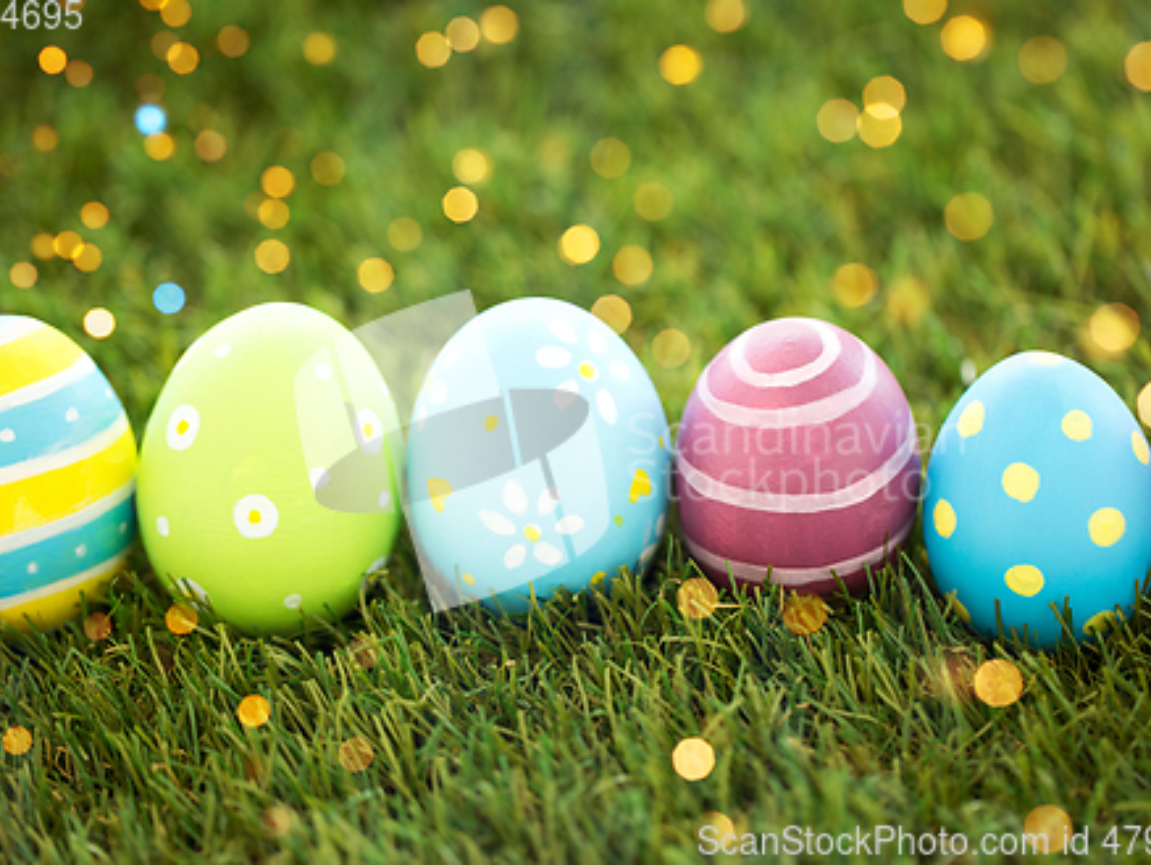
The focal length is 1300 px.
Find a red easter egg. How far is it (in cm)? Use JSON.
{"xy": [797, 458], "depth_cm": 21.6}
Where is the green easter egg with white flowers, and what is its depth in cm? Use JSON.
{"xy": [271, 469], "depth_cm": 21.9}
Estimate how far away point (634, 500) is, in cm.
22.7
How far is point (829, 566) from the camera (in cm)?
22.5
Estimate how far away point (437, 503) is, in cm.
22.6
